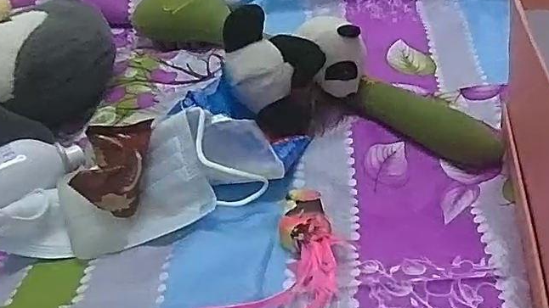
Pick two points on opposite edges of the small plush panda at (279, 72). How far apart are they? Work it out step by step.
Physical span ≈ 10.1 cm
Edges: (223, 63), (358, 85)
Span in pixels = √((358 - 223)² + (85 - 63)²) = 137 px
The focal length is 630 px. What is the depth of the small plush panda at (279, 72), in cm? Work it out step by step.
Distance = focal length × physical span / span in pixels = 630 × 10.1 / 137 = 46.4 cm
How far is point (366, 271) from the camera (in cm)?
35.5
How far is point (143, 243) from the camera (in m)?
0.407
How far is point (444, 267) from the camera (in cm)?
34.5
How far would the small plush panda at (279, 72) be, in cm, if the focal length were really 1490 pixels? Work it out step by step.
Distance = focal length × physical span / span in pixels = 1490 × 10.1 / 137 = 109.8 cm
